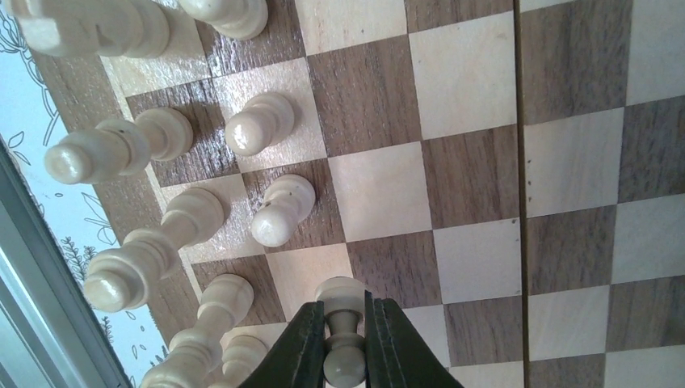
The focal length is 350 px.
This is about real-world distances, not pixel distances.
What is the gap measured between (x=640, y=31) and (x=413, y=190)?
74 mm

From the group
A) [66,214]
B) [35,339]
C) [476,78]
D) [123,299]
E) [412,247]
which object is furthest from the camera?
[35,339]

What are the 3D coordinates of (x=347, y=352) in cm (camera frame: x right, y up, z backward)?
(0.1, -3.6, -8.0)

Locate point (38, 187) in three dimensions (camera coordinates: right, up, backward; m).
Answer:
(-0.134, 0.004, -0.150)

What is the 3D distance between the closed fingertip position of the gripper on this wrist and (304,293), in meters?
0.039

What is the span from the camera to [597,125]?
101 millimetres

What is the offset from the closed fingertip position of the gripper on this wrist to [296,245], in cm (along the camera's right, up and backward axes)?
(-1.9, 1.7, -2.8)

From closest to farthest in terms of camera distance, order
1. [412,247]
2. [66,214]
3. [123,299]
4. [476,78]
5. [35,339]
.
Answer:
[123,299] < [476,78] < [412,247] < [66,214] < [35,339]

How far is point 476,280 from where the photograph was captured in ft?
0.401

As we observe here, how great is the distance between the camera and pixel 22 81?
0.441 ft

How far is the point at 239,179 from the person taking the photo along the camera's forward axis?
116 millimetres

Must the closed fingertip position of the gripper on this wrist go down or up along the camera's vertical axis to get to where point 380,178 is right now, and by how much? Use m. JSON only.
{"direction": "up", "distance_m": 0.040}

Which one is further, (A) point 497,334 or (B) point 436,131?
(A) point 497,334

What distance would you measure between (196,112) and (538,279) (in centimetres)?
12.8

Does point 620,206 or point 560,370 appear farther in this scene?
point 560,370

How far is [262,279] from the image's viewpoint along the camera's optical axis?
13.0 cm

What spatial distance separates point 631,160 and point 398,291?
8.4 cm

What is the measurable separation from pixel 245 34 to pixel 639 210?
5.19 inches

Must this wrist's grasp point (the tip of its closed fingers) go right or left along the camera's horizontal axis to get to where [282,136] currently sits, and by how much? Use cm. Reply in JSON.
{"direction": "left", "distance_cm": 2.0}

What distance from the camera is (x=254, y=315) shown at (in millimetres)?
136

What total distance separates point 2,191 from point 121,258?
13.6 centimetres

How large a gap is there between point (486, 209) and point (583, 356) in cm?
7.4

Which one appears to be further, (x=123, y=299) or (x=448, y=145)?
(x=448, y=145)

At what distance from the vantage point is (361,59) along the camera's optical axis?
0.100 metres

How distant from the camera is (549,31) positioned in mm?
94

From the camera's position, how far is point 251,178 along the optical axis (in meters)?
0.116

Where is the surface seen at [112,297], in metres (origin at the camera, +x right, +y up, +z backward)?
(-0.052, -0.022, -0.077)
